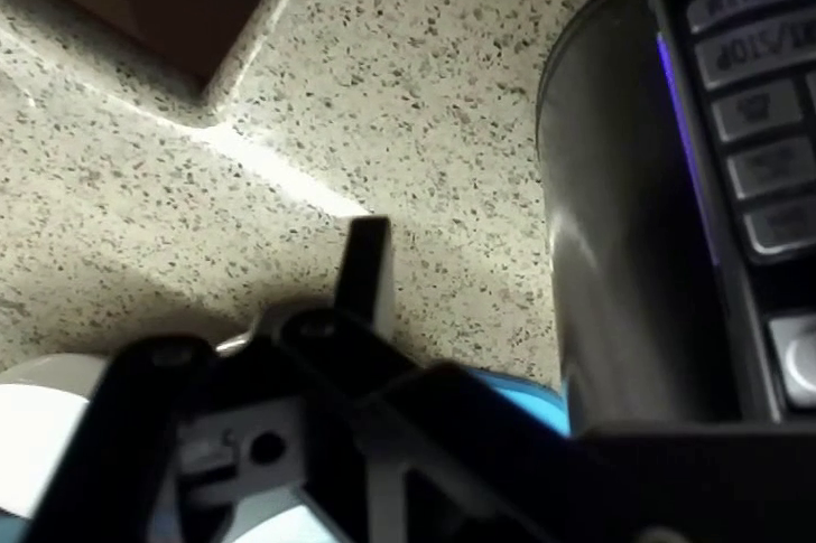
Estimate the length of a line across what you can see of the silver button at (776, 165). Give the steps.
True span ≈ 1.4 cm
Opposite edges: (731, 178), (814, 156)
Span in the image = √((814 - 731)² + (178 - 156)²) = 86 px
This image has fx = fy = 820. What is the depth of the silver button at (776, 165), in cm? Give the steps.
Depth = focal length · true span / span in the image = 820 · 1.4 / 86 = 13.3 cm
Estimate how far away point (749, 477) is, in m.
0.09
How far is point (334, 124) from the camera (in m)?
0.39
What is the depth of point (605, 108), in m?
0.28
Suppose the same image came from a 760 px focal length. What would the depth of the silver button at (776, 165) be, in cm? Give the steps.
Depth = focal length · true span / span in the image = 760 · 1.4 / 86 = 12.4 cm
